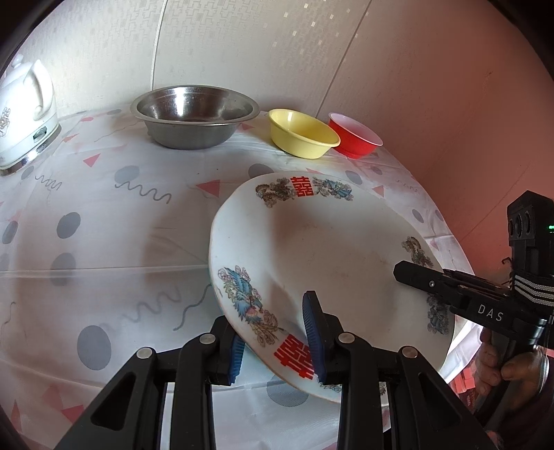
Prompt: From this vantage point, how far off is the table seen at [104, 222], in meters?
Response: Close to 0.143 m.

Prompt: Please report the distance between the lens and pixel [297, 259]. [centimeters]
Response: Pixel [297, 259] sits about 16.2 cm away.

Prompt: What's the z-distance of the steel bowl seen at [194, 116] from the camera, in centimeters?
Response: Roughly 27.5 cm.

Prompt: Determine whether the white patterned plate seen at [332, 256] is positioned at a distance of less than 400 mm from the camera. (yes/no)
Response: Yes.

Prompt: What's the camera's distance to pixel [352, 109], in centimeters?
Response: The camera is 47.0 cm from pixel [352, 109].

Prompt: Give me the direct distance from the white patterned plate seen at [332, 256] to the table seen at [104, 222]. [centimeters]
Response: Best guess: 20.4 cm.

